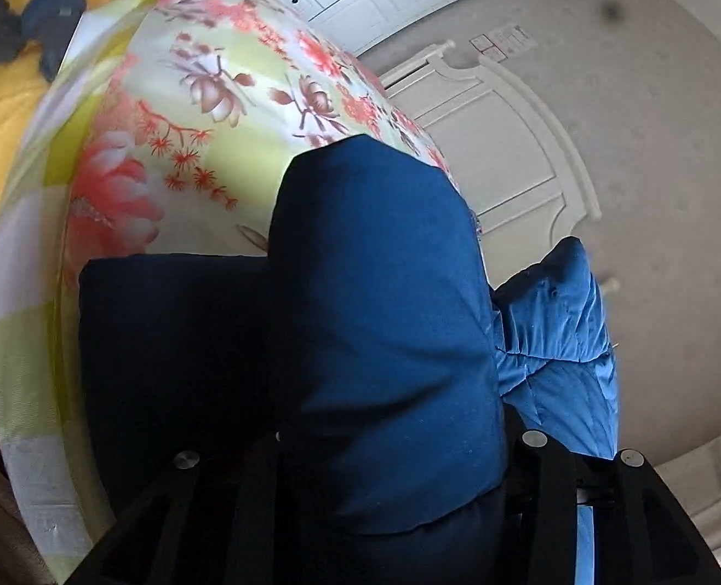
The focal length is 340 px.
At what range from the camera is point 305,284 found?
0.263 ft

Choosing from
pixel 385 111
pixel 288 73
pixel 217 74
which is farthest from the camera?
pixel 385 111

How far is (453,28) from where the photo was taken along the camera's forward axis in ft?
4.746

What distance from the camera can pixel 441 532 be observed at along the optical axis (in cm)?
5.9

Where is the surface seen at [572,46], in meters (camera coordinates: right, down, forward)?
(1.008, -1.231, 1.078)

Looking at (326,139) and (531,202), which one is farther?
(531,202)

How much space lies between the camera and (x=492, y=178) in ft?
4.063

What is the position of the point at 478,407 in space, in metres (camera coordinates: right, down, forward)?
(0.029, 0.029, 0.077)

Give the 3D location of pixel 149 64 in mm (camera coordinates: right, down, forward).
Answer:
(-121, -123, 126)

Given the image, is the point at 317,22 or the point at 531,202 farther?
the point at 317,22

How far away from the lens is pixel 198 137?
5.80 inches

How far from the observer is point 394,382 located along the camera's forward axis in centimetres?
7.5

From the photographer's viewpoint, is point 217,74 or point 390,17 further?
point 390,17

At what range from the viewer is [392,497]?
6.4 cm

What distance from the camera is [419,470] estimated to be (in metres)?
0.067

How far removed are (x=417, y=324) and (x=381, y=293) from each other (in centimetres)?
1.2

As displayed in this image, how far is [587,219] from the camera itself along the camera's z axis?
1049 millimetres

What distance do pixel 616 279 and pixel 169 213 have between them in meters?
1.309

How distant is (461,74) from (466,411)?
174.8 centimetres

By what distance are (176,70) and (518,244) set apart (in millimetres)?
1242

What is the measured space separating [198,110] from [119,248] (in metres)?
0.093

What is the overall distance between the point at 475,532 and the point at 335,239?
3.03 inches

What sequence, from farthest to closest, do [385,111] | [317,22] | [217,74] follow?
[317,22] → [385,111] → [217,74]
